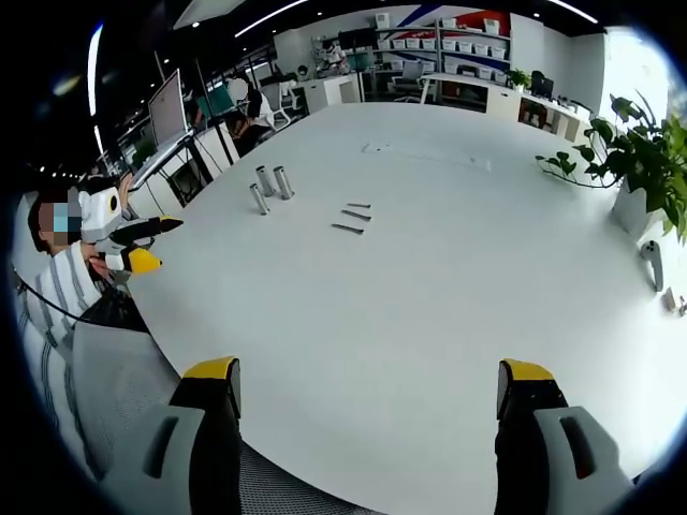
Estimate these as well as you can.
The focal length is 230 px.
**Along the viewing direction, how far away is the point at (269, 205)?**
41.0 centimetres

**If I drew a straight line from the point at (360, 412) to the point at (246, 149), how long would it be?**
259.9 centimetres

**Is the point at (442, 311) nearer the camera than the point at (348, 414), or is it the reverse?**
the point at (348, 414)

**Looking at this photo, what's the depth of the point at (417, 281)?**
26.0 centimetres

**Along the viewing direction, how far away is the point at (490, 212)?**
31.8 centimetres

**Which is closer: the point at (246, 149), the point at (360, 412)?**
the point at (360, 412)

